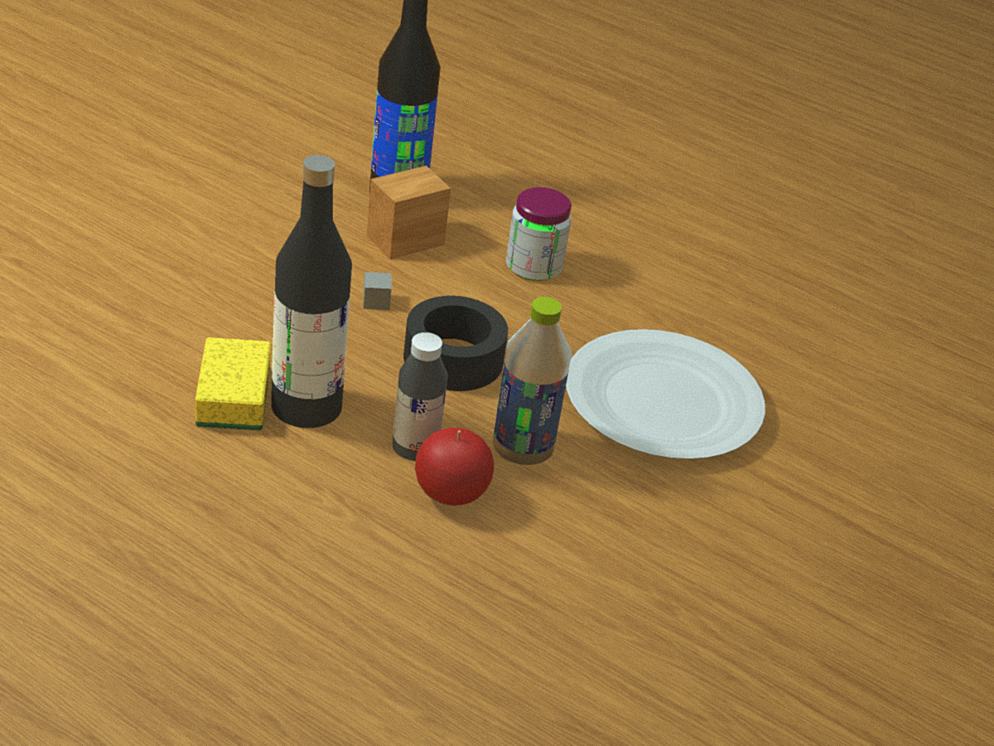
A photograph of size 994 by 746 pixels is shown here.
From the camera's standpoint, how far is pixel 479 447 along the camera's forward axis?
151.5 centimetres

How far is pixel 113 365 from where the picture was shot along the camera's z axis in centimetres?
165.4

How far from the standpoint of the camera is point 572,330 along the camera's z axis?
180.3 centimetres

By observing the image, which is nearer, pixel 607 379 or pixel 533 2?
pixel 607 379

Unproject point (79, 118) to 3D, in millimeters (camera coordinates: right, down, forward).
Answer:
(-559, -342, 2048)

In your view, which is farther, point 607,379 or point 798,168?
point 798,168

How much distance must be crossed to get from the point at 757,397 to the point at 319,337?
508mm

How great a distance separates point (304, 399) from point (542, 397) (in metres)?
0.249

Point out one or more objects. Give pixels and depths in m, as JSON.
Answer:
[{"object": "bottle", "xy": [419, 395], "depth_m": 1.536}]

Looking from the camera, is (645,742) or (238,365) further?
(238,365)

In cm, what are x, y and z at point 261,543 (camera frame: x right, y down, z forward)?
(-22.7, 16.4, 147.2)

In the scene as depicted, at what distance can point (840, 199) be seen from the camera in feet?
6.939

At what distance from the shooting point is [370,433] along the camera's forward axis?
1.616 metres

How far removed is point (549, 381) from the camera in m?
1.539

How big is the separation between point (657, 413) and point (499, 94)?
28.74 inches

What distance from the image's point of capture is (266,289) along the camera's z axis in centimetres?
179.5

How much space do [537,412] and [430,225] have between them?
0.405 meters

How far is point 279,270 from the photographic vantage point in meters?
1.508
